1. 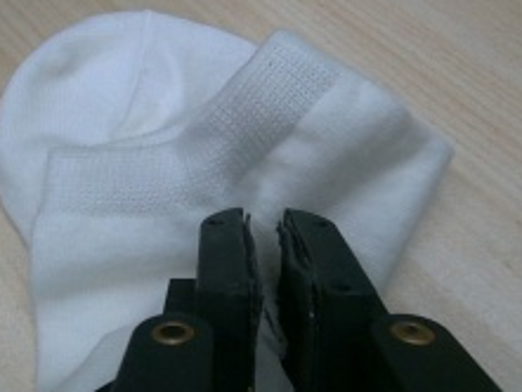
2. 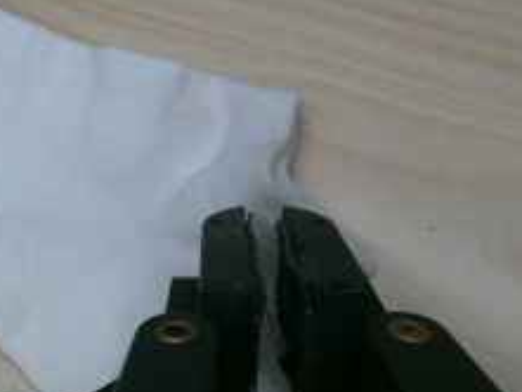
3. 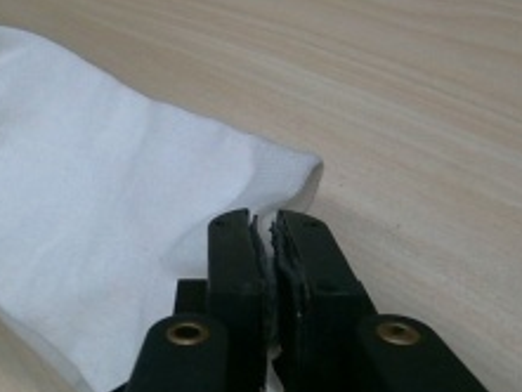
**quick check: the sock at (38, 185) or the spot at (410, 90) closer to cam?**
The closer one is the sock at (38, 185).

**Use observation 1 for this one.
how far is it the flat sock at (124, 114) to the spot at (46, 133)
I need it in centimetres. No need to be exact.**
Approximately 2 centimetres.

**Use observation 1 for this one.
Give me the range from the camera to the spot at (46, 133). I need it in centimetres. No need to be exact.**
It's 13 centimetres away.

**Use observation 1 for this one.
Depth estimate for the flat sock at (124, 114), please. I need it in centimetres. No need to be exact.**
About 13 centimetres.

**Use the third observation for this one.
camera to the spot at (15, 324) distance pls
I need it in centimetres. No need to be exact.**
Depth: 15 centimetres.

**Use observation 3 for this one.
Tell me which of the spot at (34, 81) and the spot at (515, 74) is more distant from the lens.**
The farther one is the spot at (515, 74).

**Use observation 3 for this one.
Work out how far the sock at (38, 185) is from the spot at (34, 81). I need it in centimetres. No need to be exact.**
I'd say 4 centimetres.

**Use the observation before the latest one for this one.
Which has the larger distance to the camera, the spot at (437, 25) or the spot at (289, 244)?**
The farther one is the spot at (437, 25).

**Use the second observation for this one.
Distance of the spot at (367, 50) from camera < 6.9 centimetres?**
No

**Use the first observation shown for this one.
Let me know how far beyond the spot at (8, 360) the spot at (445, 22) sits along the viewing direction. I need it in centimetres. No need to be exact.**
The spot at (445, 22) sits 4 centimetres further back.

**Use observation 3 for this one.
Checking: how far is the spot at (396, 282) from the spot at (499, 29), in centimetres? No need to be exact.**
It's about 12 centimetres.

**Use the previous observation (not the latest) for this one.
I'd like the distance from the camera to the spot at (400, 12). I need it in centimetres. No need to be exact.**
The camera is 15 centimetres from the spot at (400, 12).

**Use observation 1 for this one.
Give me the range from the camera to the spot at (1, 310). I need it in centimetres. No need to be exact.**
Somewhere near 11 centimetres.

